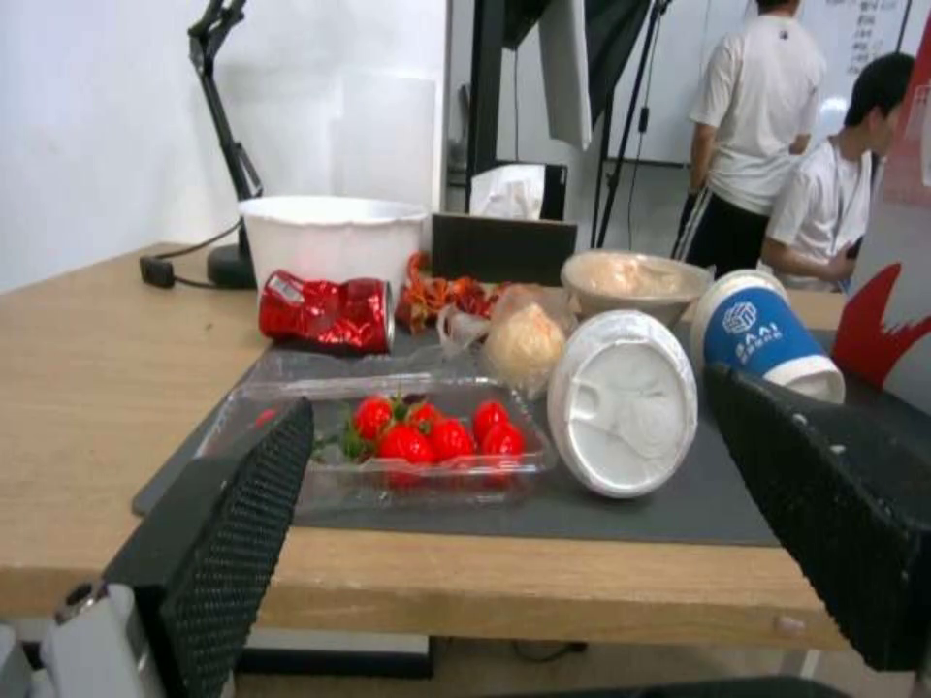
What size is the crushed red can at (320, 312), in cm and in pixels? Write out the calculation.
Physical span ~ 12.7 cm
Opposite edges: (259, 307), (393, 320)
Span in the image = sqrt((393 - 259)**2 + (320 - 307)**2) = 135 px
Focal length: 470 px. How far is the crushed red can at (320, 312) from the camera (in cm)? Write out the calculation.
Depth = focal length * physical span / span in the image = 470 * 12.7 / 135 = 44.2 cm
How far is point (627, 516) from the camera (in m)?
0.274
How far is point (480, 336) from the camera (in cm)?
44.0
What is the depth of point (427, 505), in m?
0.269
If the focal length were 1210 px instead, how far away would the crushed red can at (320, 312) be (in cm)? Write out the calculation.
Depth = focal length * physical span / span in the image = 1210 * 12.7 / 135 = 113.8 cm
